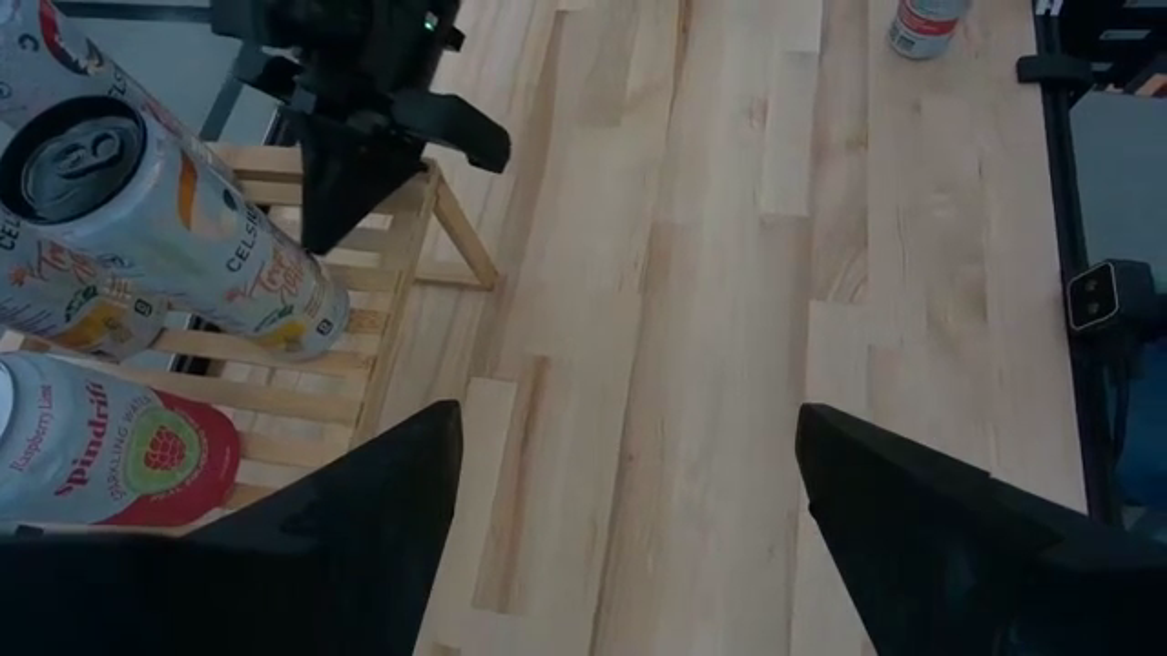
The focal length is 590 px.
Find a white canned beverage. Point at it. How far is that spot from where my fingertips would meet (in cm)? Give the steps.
Where the fingertips would meet: at (642, 437), depth ~ 11.0 cm
White canned beverage: at (115, 194), depth ~ 20.4 cm
Ahead = object depth - fingertip depth = 20.4 - 11.0 = 9.4 cm
Right of the fingertips ~ -17.5 cm
Down from the fingertips ~ -6.8 cm
Straight-line distance = sqrt(ahead**2 + right**2 + down**2) = sqrt(9.4**2 + (-17.5)**2 + (-6.8)**2) = 21.0 cm
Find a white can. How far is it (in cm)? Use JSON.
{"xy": [70, 307], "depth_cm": 30.3}
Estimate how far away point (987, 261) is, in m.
0.494
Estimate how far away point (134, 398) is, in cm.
26.3
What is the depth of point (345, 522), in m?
0.064
